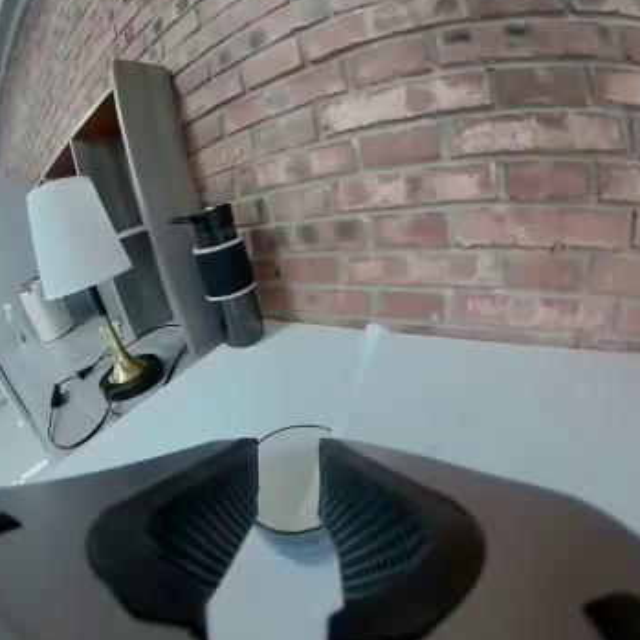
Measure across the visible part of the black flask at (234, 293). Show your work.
Physical size ≈ 24.2 cm
Opposite edges: (202, 211), (254, 342)
Apparent size = √((254 - 202)² + (342 - 211)²) = 141 px
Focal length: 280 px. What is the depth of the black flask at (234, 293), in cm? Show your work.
Distance = focal length × physical size / apparent size = 280 × 24.2 / 141 = 48.1 cm
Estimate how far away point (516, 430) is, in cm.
22.5
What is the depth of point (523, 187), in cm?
26.0
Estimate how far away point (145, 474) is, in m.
0.065
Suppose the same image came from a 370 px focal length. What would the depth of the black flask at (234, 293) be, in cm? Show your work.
Distance = focal length × physical size / apparent size = 370 × 24.2 / 141 = 63.5 cm
